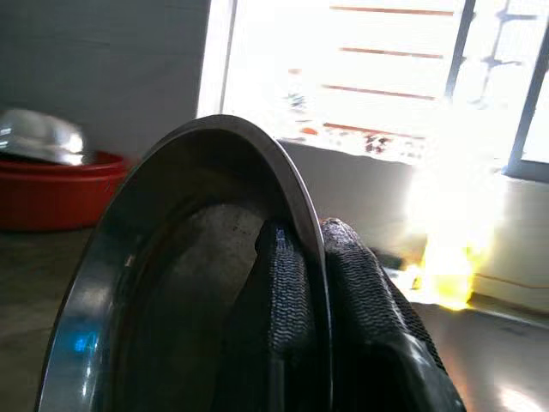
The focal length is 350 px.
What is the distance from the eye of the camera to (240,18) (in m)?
0.745

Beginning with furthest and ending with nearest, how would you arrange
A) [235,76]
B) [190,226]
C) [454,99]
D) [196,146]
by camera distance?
[235,76], [454,99], [190,226], [196,146]

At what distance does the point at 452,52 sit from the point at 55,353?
727mm

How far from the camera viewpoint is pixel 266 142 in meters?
0.105

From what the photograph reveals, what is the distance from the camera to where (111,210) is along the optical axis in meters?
0.189

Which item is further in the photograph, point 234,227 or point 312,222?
point 234,227

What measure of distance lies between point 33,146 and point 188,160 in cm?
46.7

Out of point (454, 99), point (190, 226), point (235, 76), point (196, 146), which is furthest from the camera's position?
point (235, 76)

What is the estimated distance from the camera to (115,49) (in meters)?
0.775

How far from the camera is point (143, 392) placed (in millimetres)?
167

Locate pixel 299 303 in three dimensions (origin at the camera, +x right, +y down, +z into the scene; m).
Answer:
(0.004, 0.019, 0.064)

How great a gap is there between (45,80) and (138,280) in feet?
2.824

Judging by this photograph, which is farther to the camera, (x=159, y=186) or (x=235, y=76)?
(x=235, y=76)

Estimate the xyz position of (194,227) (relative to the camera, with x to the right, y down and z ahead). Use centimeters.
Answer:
(-4.1, 1.3, 17.6)

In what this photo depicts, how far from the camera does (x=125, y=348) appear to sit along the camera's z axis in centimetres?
18.7

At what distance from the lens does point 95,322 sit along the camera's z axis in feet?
0.624

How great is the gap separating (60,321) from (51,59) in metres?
0.864

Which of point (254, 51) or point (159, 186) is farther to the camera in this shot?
point (254, 51)

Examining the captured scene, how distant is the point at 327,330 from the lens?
68mm

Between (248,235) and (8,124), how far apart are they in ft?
1.768

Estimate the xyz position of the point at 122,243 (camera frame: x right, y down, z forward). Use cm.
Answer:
(-8.6, 2.4, 19.5)

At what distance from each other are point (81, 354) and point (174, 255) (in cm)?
7.1

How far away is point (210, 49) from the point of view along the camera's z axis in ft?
2.284
